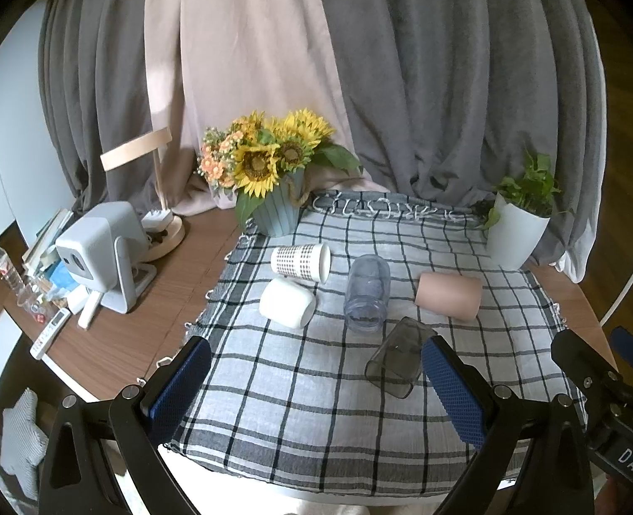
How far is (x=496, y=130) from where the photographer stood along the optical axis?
0.458 metres

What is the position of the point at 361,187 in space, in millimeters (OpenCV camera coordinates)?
(120, -186, 661)

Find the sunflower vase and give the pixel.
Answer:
(276, 219)

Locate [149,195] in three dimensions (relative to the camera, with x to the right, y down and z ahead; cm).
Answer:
(-55.0, -21.0, 70.2)

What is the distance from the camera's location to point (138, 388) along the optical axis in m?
0.063

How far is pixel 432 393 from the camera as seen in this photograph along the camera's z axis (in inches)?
11.24

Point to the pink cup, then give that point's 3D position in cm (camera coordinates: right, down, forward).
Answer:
(449, 295), at (20.6, 5.8, 35.7)

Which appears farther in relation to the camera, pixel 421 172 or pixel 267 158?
pixel 421 172

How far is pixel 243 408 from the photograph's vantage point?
11.02 inches

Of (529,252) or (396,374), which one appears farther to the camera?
(529,252)

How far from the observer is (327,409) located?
281 millimetres

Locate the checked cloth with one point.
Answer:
(303, 391)

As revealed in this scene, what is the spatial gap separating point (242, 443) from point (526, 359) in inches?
17.62

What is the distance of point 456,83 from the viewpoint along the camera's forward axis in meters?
0.403

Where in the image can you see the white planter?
[514,242]

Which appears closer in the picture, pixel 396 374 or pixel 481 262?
pixel 396 374

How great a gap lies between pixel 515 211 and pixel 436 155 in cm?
23.4

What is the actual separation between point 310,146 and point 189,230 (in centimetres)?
40.5

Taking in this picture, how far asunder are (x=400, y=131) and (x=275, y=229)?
360mm

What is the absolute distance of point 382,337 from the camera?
1.200ft

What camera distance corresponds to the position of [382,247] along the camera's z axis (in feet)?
1.766
